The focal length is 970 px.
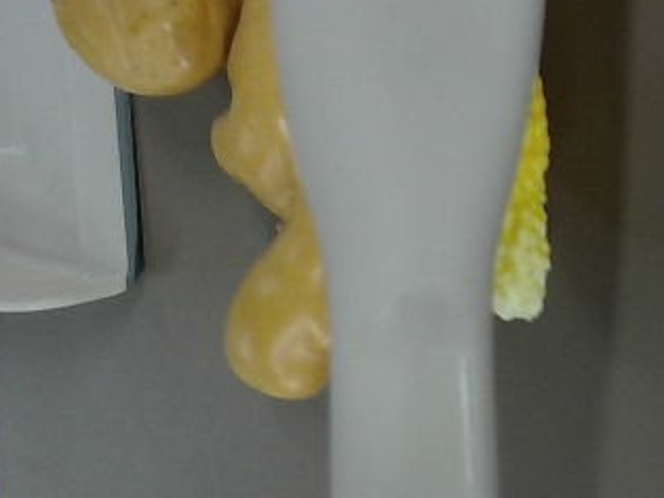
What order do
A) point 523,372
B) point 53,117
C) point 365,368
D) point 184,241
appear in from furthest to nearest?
1. point 53,117
2. point 184,241
3. point 523,372
4. point 365,368

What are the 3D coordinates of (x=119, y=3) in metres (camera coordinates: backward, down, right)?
(-0.248, -0.062, -0.054)

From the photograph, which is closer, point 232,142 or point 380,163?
point 380,163

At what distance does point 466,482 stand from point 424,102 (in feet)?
0.16

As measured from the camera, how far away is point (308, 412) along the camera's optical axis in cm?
29.3

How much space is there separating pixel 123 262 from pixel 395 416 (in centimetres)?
21.7

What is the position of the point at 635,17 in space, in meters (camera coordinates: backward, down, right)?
(-0.213, -0.050, 0.066)

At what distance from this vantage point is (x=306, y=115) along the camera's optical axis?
13.6cm

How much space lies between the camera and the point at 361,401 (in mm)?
129

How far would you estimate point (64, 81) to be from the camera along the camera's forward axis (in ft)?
1.10

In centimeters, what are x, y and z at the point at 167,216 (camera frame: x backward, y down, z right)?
(-32.0, -1.1, -5.4)

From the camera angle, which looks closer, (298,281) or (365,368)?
(365,368)

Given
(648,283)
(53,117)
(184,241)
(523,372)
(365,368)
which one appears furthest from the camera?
(53,117)

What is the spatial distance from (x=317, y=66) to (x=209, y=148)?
0.17 metres

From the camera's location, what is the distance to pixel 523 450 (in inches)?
9.73

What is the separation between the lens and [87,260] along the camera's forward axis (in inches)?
13.32

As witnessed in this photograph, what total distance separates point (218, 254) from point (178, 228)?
0.064ft

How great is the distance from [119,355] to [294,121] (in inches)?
8.91

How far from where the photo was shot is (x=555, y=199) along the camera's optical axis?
0.760ft

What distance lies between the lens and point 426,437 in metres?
0.13

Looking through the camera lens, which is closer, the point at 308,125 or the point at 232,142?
the point at 308,125

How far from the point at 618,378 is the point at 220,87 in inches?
5.73

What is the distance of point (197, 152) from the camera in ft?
1.01
